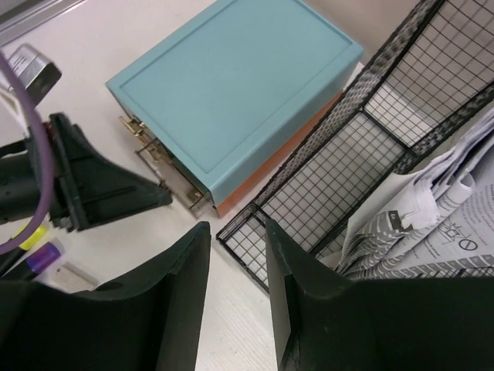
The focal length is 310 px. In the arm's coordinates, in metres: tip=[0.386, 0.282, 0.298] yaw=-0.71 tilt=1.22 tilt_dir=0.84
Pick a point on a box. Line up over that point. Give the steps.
Box: at (238, 85)
Where the gripper would land: (235, 272)
Offset right in the picture ≈ 0.003 m
Offset up in the picture ≈ 0.174 m
Picture right, in the arm's axes = (cos(yaw), sin(yaw)) = (cos(-0.71), sin(-0.71)) = (0.758, -0.652)
Picture up, in the arm's axes = (-sin(yaw), cos(yaw)) = (0.652, 0.758)
Move = offset right * picture right + offset up * picture up = 0.003 * (0.758, -0.652) + 0.174 * (0.652, 0.758) = (0.116, 0.130) m
New position = tip + move = (0.386, 0.282) + (0.116, 0.130) = (0.502, 0.412) m
Length of the move = sqrt(0.116^2 + 0.130^2) = 0.174 m
Lined up before the move (within 0.02 m)? 0.174 >= 0.02, so no
